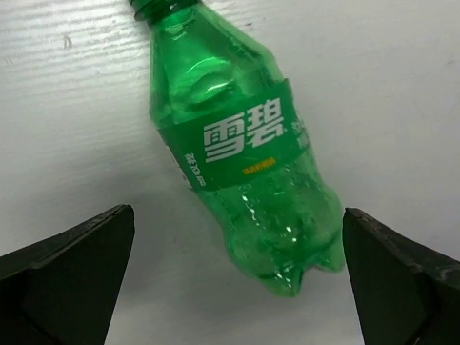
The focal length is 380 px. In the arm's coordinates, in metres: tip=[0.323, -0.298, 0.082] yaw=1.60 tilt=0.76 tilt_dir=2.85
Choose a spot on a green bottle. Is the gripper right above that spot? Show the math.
Green bottle: at (222, 111)
Spot straight below the gripper: (227, 204)
Gap right in the image: about -0.004 m
Gap up in the image: about 0.040 m
Image right, in the arm's axes = (cos(yaw), sin(yaw)) = (cos(1.60), sin(1.60)) = (-0.029, 1.000)
Image up, in the arm's axes = (-sin(yaw), cos(yaw)) = (-1.000, -0.029)
Move = gap right * image right + gap up * image up = -0.004 * (-0.029, 1.000) + 0.040 * (-1.000, -0.029) = (-0.040, -0.005) m
Goal = tip + move = (0.323, -0.298) + (-0.040, -0.005) = (0.283, -0.303) m
Length of the move = sqrt((-0.040)^2 + (-0.005)^2) = 0.040 m
Lined up (within 0.02 m)? 0.040 >= 0.02, so no
